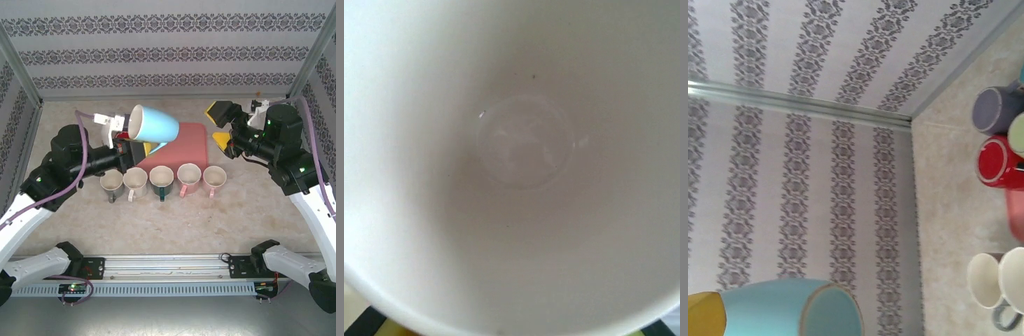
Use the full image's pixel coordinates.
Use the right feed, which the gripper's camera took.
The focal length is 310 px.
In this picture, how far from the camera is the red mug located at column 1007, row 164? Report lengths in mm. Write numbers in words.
Four hundred fifty-six millimetres

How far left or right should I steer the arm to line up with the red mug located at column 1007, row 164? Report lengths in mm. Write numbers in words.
One hundred ninety-nine millimetres right

